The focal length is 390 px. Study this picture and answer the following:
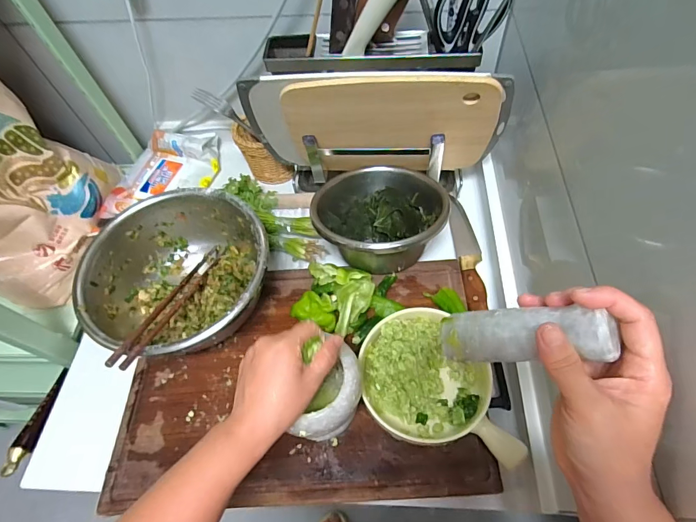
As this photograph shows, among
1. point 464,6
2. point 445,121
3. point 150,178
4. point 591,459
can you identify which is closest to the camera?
point 591,459

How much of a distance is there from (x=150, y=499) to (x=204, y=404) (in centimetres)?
22.0

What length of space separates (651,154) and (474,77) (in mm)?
374

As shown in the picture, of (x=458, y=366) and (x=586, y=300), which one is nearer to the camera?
(x=586, y=300)

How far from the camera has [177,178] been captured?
2.431ft

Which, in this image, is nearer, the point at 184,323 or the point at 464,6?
the point at 464,6

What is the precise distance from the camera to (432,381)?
0.470 metres

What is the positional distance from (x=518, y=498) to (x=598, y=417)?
30.0cm

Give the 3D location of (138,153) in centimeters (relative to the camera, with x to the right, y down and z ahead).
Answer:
(-40.2, -20.7, 78.0)

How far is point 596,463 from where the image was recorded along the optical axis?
0.208 meters

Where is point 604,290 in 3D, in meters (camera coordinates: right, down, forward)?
(0.148, 0.017, 0.218)

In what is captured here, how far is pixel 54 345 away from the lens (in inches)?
23.29

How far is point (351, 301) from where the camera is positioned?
0.527m

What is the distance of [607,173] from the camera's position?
2.194ft

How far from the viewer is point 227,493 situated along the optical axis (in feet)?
0.996

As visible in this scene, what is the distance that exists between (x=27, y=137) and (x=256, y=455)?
595 millimetres

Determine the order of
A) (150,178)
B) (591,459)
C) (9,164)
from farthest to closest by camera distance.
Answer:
(150,178), (9,164), (591,459)

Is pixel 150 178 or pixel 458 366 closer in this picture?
pixel 458 366

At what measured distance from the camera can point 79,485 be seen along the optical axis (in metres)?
0.574

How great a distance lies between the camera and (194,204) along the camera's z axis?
584mm

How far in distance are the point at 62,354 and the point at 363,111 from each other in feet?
1.843

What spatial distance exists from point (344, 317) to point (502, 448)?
238mm

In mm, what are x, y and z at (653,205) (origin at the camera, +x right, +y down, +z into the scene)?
(490, -89, 604)
